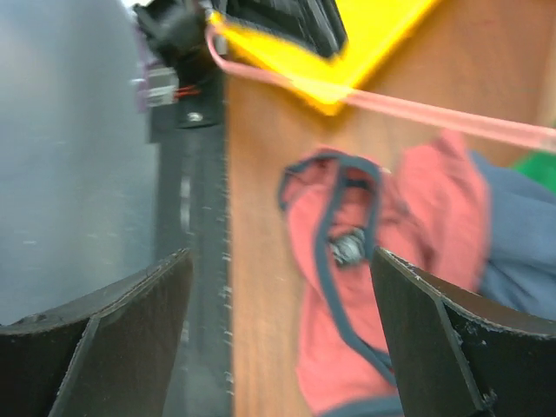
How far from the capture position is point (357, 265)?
0.370 meters

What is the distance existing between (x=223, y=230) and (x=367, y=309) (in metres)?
0.226

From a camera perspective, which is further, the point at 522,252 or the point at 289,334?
the point at 289,334

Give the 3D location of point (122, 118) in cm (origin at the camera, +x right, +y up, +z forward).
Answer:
(-26.8, 15.7, 55.8)

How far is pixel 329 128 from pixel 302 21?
299 millimetres

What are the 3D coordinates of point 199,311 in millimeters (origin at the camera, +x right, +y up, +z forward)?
(-116, -132, 462)

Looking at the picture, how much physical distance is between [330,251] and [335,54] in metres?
0.214

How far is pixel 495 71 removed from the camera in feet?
1.610

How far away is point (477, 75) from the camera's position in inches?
19.44

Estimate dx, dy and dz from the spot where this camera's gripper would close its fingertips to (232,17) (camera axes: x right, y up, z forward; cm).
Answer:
(-3.4, 15.0, 7.9)

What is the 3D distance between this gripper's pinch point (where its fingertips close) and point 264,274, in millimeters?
323

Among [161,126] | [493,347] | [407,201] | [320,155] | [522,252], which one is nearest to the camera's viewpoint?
[493,347]

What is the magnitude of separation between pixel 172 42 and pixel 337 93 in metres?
0.222

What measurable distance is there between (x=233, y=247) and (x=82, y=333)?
41.6 cm

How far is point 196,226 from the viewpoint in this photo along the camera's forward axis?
0.493 metres

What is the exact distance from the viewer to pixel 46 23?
25.32 inches

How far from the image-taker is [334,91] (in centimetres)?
45.5

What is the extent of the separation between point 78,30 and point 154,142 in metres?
0.303

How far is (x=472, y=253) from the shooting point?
1.221 ft

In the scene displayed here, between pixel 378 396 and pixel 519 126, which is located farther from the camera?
pixel 519 126

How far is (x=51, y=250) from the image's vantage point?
1.683 feet

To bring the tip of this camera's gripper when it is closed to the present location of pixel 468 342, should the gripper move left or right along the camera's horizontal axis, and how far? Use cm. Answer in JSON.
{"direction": "right", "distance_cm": 4.0}

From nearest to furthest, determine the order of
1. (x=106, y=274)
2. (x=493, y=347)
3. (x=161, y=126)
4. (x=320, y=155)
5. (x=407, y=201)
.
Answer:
(x=493, y=347), (x=407, y=201), (x=320, y=155), (x=106, y=274), (x=161, y=126)

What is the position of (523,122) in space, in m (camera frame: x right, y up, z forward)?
(0.329, 0.125, 0.465)

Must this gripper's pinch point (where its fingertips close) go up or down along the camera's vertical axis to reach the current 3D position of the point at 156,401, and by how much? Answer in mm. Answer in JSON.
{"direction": "down", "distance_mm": 41}

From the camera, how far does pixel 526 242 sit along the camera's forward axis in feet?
1.120
